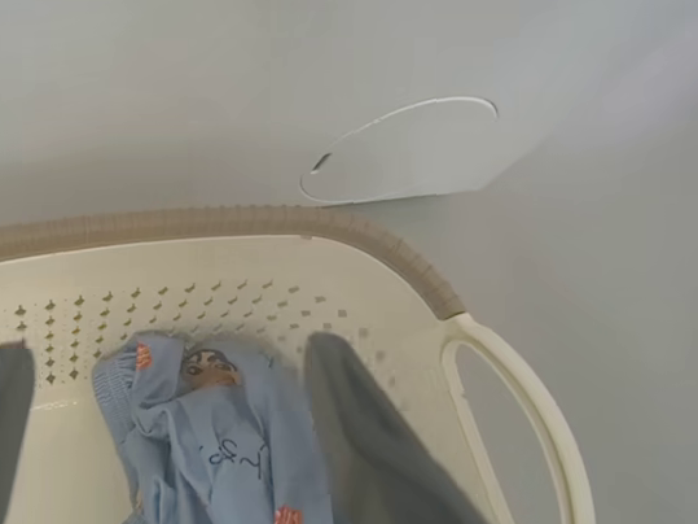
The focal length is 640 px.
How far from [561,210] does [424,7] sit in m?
0.291

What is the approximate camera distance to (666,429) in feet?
1.541

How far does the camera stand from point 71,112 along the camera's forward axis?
240 mm

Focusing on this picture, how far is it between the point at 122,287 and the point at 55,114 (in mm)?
79

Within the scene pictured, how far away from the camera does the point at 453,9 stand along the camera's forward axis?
0.273 metres

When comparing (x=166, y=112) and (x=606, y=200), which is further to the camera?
(x=606, y=200)

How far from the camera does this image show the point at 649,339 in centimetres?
49.8

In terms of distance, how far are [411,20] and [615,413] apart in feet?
1.010

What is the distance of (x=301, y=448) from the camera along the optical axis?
0.955 ft

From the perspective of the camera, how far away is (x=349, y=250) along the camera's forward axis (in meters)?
0.284

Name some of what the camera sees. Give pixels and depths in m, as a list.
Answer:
- basket (136,226): 0.237 m

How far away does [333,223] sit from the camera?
27.4cm

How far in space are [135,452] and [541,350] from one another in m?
0.283

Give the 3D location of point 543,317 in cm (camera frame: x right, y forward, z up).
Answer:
(12.6, 47.2, -3.6)

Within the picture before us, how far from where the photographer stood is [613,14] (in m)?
0.323

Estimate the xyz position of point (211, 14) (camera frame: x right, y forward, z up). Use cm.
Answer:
(-4.8, 22.0, 8.9)

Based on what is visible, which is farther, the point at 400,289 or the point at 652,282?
the point at 652,282
